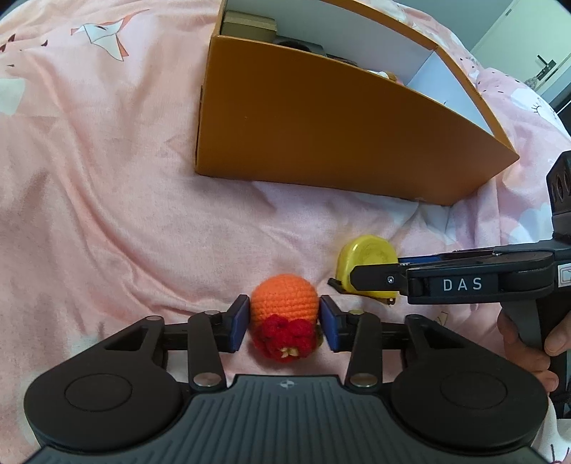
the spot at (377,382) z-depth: 5.8 cm
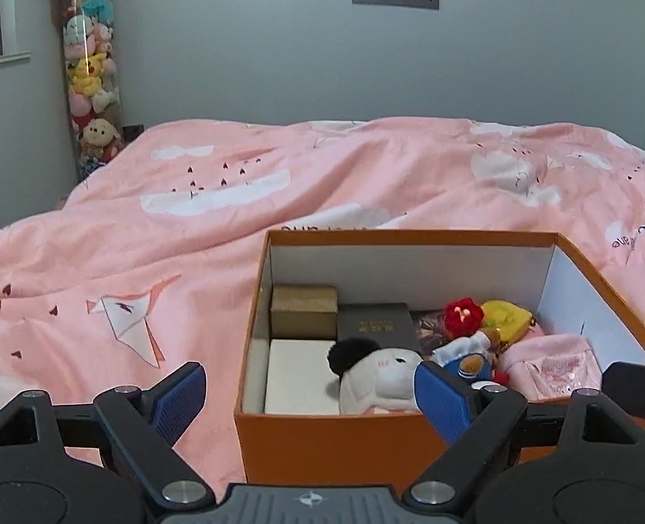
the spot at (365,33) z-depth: 181.9 cm
